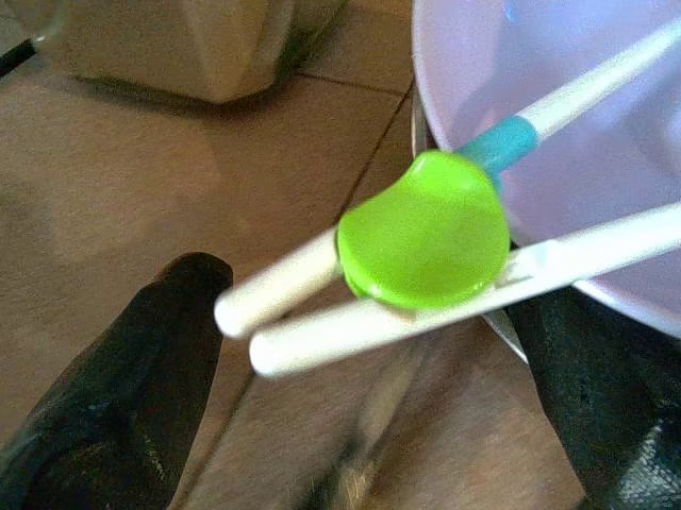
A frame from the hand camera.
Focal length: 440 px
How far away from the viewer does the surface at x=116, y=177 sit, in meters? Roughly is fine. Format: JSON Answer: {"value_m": 0.17}
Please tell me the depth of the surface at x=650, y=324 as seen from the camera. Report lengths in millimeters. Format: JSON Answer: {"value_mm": 64}
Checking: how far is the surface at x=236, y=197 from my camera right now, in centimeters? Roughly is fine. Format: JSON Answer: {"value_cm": 16}
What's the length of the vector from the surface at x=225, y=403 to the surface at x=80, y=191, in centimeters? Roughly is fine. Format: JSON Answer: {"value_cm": 11}
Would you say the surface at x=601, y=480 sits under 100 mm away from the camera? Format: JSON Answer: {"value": true}
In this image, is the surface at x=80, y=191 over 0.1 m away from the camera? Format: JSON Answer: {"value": true}
